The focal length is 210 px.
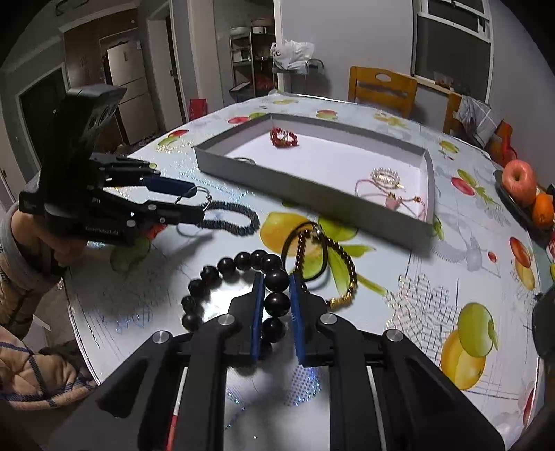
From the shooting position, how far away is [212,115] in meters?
0.524

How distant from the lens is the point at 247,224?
20.8 centimetres

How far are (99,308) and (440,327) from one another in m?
0.294

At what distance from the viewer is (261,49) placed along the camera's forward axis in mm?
1907

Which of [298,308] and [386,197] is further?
[386,197]

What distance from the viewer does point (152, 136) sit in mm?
2780

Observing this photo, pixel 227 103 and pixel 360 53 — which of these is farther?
pixel 227 103

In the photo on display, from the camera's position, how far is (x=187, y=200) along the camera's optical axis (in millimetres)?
244

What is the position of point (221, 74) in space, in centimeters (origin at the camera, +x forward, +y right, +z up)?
(207.1, -65.2, 188.8)

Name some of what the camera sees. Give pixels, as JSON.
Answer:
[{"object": "black bead bracelet", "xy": [277, 279]}]

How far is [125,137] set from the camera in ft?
8.459

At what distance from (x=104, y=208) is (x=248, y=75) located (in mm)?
2857

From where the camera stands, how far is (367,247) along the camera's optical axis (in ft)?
0.593

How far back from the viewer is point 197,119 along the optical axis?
50.9cm

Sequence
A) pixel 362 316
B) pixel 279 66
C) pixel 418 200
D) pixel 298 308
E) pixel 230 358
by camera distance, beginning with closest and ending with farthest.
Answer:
pixel 230 358 < pixel 298 308 < pixel 362 316 < pixel 418 200 < pixel 279 66

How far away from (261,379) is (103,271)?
18.9 cm

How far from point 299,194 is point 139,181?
170mm

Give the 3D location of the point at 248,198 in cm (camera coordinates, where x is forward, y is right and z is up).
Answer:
(23.9, -3.0, 3.3)
